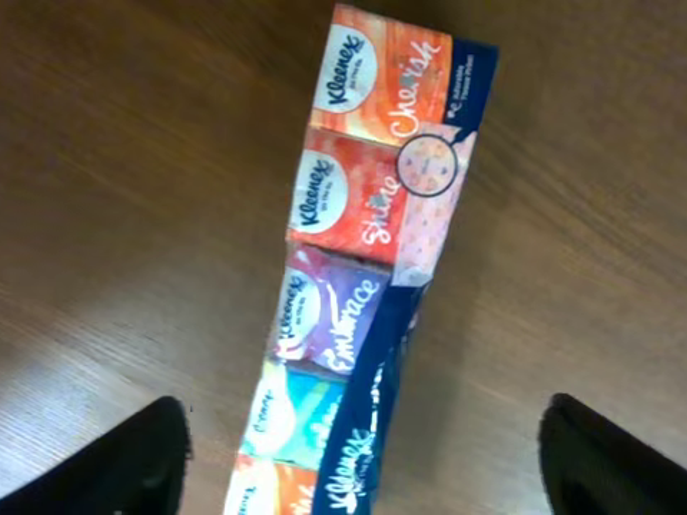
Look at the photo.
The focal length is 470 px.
Operator: At which pixel can you see a tissue pack, and how far away, in cm?
Robot: (367, 272), 20.6 cm
